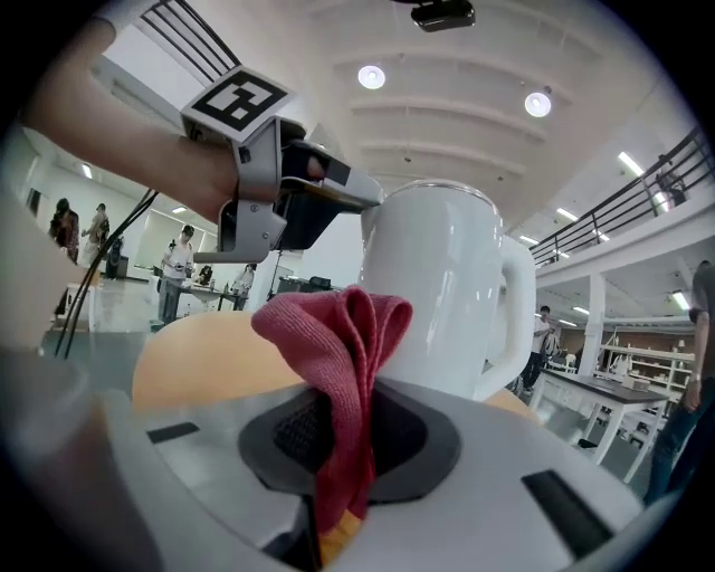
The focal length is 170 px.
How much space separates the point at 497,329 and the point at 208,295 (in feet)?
24.92

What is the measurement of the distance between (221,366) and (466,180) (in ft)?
24.83

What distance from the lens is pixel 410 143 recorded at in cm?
422.3

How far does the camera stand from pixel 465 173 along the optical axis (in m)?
4.54

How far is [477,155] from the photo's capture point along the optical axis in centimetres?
366.8

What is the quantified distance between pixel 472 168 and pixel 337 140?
4.43 meters

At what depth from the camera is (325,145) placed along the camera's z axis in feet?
13.25

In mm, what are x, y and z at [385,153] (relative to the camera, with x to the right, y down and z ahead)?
(1131, -4952, 4898)

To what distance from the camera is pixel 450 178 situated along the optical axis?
4986 millimetres

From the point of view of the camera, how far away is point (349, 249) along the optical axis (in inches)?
132.27

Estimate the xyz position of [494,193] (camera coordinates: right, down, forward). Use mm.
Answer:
(5229, -3746, 4679)

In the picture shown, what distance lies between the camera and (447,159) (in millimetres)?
4308

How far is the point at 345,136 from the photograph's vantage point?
12.876ft

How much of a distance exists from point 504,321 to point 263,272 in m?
7.16
